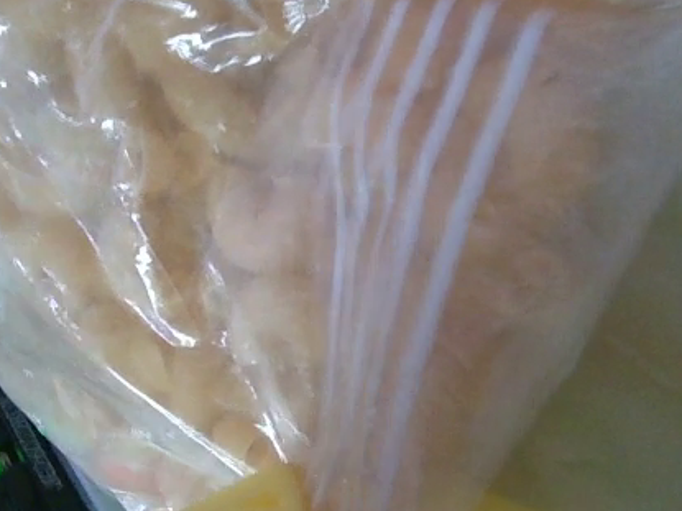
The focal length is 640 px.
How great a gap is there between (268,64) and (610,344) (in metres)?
0.07

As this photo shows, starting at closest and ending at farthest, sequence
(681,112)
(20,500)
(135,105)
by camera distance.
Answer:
(681,112)
(135,105)
(20,500)

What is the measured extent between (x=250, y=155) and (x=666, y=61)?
64 mm

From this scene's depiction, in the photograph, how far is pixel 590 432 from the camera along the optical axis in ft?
0.29

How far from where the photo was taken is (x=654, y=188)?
0.08 metres

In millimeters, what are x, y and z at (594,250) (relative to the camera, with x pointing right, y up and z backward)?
(32, 1, -81)

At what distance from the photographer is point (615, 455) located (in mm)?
87

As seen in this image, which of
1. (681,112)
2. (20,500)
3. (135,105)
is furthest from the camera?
(20,500)

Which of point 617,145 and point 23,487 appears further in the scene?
point 23,487

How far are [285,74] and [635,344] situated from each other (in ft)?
0.22

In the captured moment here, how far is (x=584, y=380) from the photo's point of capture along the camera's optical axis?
87 millimetres

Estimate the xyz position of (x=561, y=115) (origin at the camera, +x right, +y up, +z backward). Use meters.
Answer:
(0.027, 0.017, -0.078)

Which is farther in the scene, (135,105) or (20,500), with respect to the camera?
(20,500)

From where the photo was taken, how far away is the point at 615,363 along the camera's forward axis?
0.277 feet

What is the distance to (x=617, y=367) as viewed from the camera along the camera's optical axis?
0.277ft

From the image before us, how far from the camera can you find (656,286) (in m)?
0.08

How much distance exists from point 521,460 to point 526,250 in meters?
0.03

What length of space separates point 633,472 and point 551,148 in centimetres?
4.5

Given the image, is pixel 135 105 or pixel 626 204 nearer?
pixel 626 204

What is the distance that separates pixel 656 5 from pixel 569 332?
0.04 metres

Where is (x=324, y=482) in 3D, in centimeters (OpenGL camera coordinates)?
(-0.2, -2.7, -7.7)

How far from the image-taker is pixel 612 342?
8.4 cm

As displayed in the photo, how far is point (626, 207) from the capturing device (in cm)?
7.8
